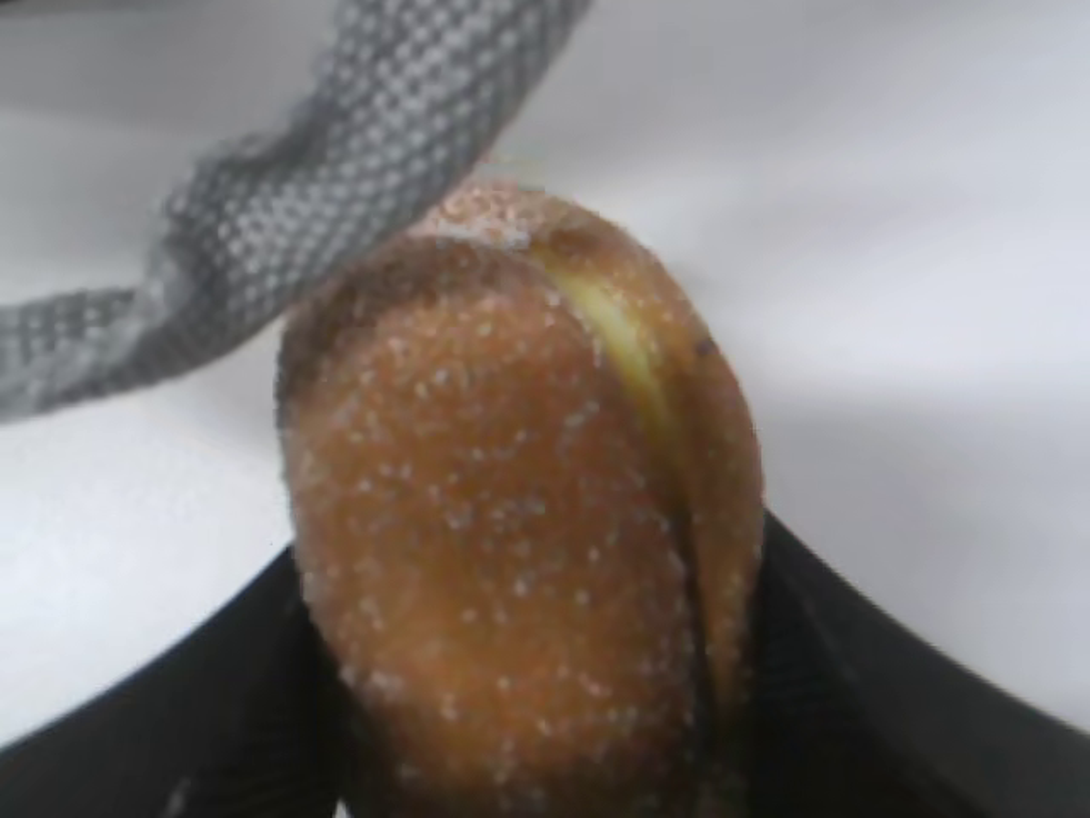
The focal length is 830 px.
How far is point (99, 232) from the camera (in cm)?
16.1
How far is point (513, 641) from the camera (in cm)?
7.6
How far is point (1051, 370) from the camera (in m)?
0.175
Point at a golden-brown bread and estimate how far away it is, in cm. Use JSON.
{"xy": [523, 469], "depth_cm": 7.7}
